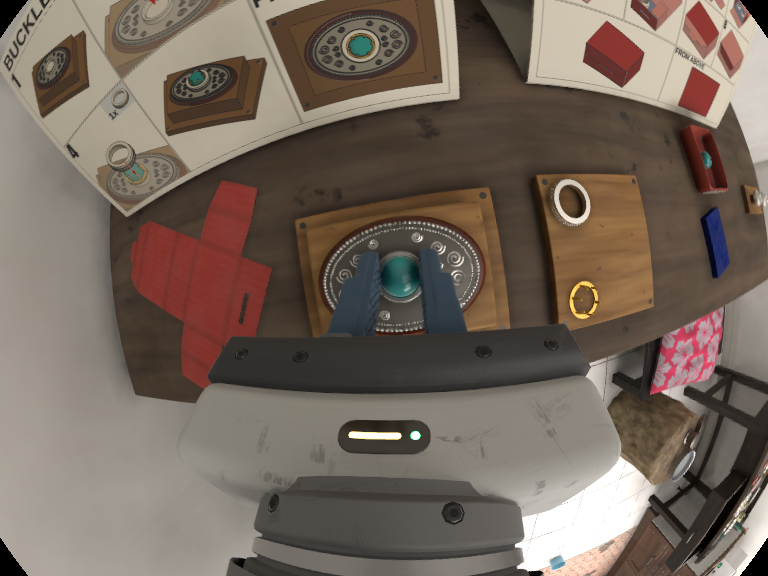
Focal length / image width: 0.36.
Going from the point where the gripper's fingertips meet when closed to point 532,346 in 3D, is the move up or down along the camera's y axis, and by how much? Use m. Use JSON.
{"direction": "down", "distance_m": 0.030}

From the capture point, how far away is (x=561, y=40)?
0.142 metres

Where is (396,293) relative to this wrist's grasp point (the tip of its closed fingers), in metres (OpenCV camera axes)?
(-0.002, 0.017, -0.004)

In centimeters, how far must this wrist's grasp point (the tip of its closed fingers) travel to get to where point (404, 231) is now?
2.5

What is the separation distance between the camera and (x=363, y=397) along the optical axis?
0.061 m

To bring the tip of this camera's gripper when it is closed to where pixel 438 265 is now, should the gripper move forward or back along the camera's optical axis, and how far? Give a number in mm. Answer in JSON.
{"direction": "back", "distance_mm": 25}

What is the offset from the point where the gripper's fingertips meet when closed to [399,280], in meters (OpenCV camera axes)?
(-0.001, 0.009, -0.008)

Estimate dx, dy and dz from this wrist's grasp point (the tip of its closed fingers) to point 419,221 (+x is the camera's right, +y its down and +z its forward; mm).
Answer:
(13, -29, 8)

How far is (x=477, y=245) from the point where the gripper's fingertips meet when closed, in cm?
5.6

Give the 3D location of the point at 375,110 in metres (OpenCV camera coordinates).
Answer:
(-0.007, -0.156, 0.208)

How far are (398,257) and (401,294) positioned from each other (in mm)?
22

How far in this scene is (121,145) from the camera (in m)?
0.164

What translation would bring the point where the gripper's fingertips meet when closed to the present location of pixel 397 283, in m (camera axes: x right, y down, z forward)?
(-0.002, 0.011, -0.007)

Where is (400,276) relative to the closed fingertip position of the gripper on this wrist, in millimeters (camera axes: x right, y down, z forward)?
(0, 7, -8)

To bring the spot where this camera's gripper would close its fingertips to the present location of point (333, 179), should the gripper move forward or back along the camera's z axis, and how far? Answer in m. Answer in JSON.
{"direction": "forward", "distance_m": 0.059}

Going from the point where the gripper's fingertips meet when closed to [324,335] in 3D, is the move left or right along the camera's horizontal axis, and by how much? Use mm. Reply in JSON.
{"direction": "left", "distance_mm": 30}

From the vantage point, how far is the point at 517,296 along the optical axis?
0.212 meters

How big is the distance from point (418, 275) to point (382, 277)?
0.021 m

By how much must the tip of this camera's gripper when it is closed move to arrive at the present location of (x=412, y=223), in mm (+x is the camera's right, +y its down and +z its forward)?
(9, -28, 10)
